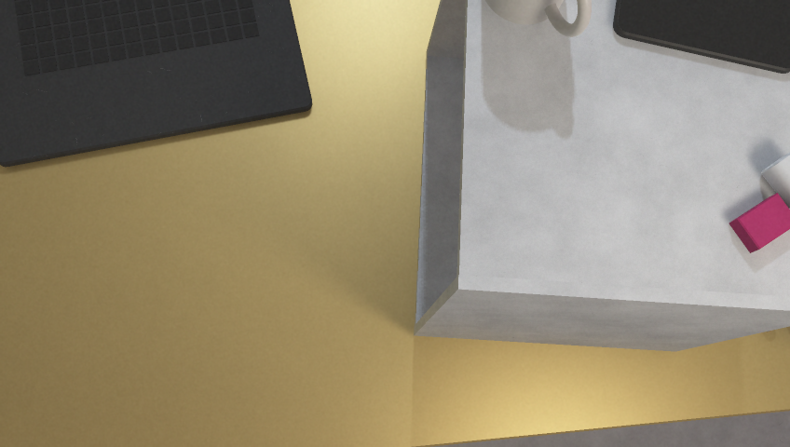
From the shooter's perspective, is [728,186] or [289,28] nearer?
[728,186]

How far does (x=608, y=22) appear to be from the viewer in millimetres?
650

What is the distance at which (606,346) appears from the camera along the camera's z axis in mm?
883

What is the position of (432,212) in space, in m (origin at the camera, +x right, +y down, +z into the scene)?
(0.042, -0.012, 0.898)

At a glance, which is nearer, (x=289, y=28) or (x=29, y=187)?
(x=29, y=187)

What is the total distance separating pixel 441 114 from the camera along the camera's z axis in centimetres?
92.9

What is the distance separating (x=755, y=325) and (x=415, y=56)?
1.592 ft

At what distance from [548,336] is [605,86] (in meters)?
0.292

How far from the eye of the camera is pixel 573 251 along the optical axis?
59.9cm

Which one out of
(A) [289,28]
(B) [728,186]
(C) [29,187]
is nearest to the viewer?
(B) [728,186]

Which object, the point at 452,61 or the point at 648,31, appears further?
the point at 452,61

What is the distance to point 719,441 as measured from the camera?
1796 mm

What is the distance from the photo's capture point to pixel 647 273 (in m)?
0.600

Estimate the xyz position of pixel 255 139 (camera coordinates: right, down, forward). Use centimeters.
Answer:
(-15.8, -9.6, 91.3)

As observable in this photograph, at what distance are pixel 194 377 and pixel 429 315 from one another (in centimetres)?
27.1

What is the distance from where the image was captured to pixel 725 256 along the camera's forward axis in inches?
23.96

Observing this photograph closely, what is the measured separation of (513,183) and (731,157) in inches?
6.94

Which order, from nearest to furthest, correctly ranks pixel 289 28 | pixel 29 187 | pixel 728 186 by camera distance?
pixel 728 186 → pixel 29 187 → pixel 289 28

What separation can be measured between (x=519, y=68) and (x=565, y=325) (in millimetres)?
247

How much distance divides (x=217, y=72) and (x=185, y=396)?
1.187 feet

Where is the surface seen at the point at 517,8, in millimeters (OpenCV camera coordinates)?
(95, -166, 622)

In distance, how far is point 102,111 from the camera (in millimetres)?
893

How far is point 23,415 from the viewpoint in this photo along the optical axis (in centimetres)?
81.9
